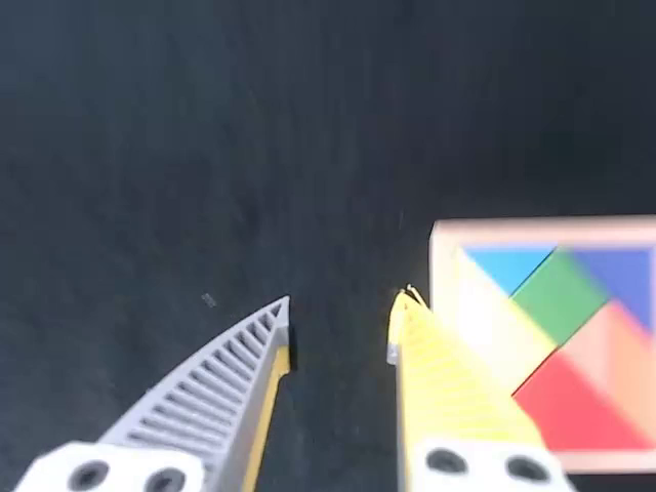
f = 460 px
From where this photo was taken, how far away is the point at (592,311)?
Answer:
~245 mm
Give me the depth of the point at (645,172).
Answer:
~252 mm
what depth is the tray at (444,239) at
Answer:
~250 mm
